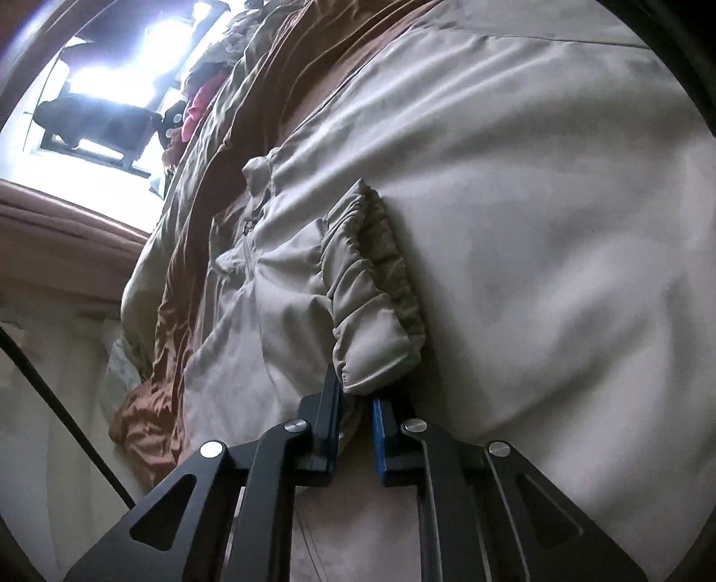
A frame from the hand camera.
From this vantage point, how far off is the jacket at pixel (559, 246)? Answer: About 3.4 in from the camera.
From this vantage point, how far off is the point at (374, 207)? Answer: About 5.6 in from the camera.
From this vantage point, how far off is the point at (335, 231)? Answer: About 5.2 in from the camera.
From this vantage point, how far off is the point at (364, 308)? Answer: About 4.3 in from the camera.
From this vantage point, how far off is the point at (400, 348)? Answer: About 3.8 in from the camera.
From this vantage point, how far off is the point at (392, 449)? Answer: About 2.9 in from the camera.
